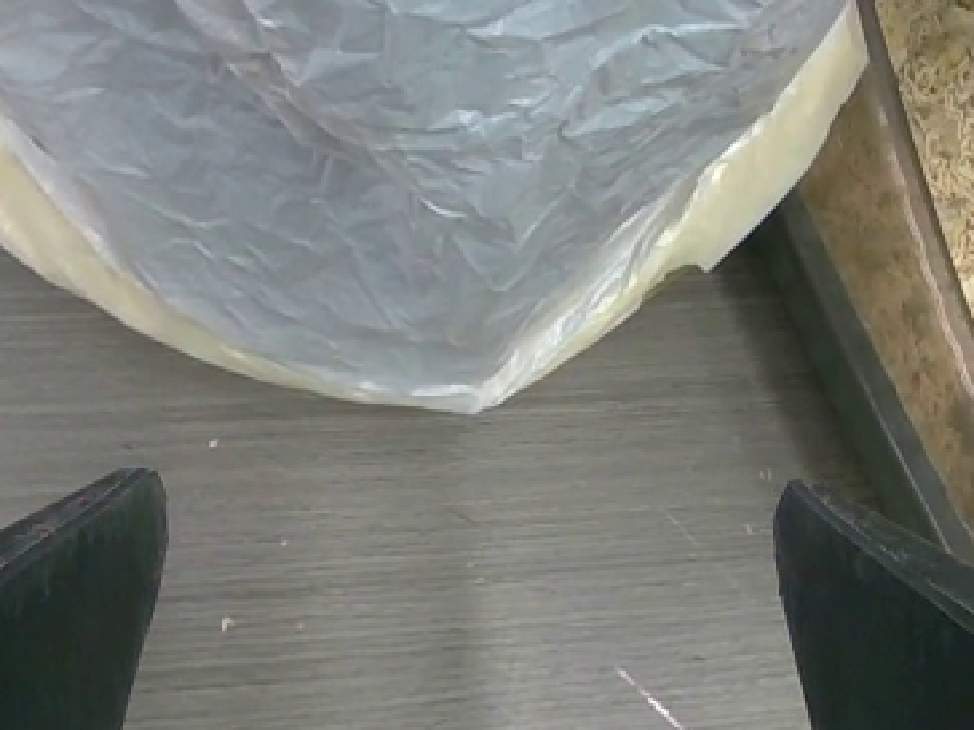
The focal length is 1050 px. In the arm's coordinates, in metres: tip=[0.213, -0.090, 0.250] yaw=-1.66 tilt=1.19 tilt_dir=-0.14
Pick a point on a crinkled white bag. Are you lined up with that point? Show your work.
Crinkled white bag: at (359, 68)
Going straight down, the gripper lands at: (386, 624)
Offset right in the image ≈ -0.017 m
Offset up in the image ≈ 0.067 m
Image right, in the arm's axes = (cos(yaw), sin(yaw)) = (cos(-1.66), sin(-1.66)) = (-0.089, -0.996)
Image up, in the arm's axes = (-sin(yaw), cos(yaw)) = (0.996, -0.089)
Move = offset right × image right + offset up × image up = -0.017 × (-0.089, -0.996) + 0.067 × (0.996, -0.089) = (0.068, 0.011) m
Target = tip + move = (0.213, -0.090) + (0.068, 0.011) = (0.281, -0.079) m
Length of the move = √(0.068² + 0.011²) = 0.069 m
Lined up (within 0.02 m)? 0.069 ≥ 0.02, so no
